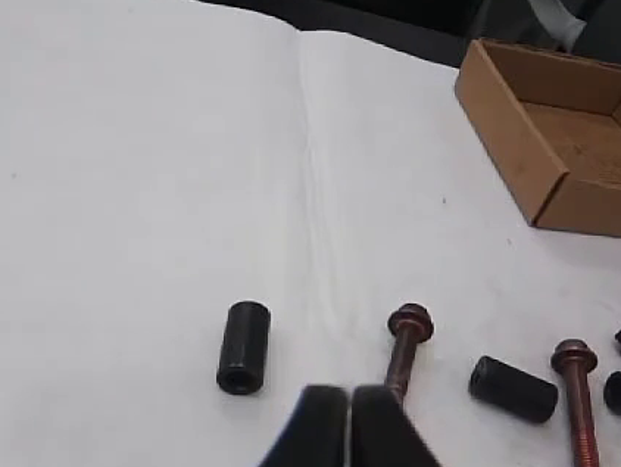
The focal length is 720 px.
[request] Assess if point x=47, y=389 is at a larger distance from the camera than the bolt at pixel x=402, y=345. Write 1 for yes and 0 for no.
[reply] 0
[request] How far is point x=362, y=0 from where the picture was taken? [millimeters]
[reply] 2352 mm
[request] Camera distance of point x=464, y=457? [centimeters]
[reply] 27.8 cm
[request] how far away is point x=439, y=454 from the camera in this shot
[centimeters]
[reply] 27.6 cm
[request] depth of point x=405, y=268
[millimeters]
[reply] 353 mm
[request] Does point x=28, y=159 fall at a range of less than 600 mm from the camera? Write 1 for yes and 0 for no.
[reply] 1
